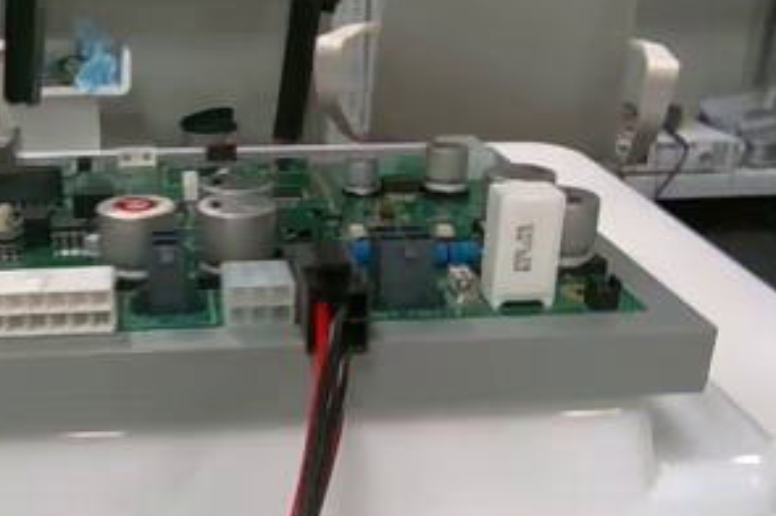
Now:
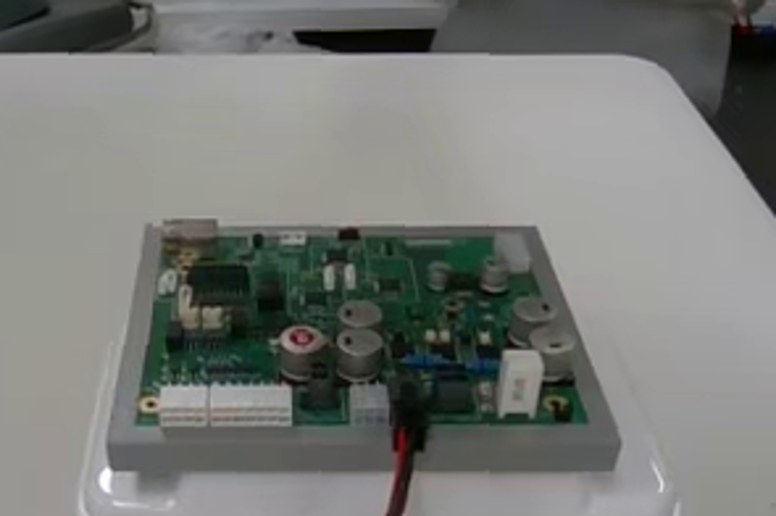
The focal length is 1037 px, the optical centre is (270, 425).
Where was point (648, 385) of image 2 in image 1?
hidden
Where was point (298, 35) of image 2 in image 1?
hidden
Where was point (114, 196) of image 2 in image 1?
out of view
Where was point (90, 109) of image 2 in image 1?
out of view
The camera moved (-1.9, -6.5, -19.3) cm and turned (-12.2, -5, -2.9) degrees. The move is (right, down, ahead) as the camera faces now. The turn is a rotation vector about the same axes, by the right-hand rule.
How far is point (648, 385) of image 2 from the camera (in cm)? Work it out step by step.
In image 1: hidden, so can't triangulate
Estimated depth ~ 67.0 cm
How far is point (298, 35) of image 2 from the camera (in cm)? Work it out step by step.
In image 1: hidden, so can't triangulate
Estimated depth ~ 268.0 cm
